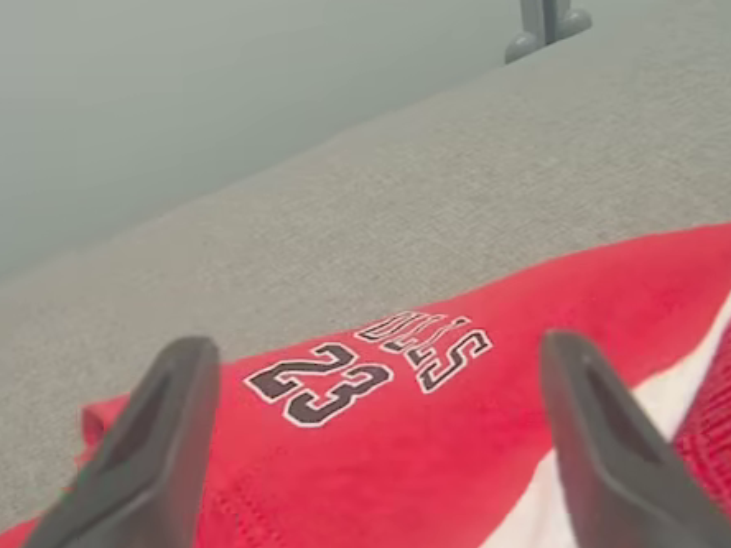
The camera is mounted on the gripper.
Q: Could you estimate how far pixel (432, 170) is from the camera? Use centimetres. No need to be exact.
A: 38 cm.
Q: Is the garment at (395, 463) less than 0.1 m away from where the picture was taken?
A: No.
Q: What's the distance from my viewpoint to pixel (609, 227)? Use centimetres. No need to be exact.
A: 31 cm.
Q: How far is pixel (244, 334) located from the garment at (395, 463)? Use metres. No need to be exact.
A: 0.12 m.
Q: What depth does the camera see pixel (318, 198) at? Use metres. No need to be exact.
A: 0.38 m.
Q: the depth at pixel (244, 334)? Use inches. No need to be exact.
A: 12 in.
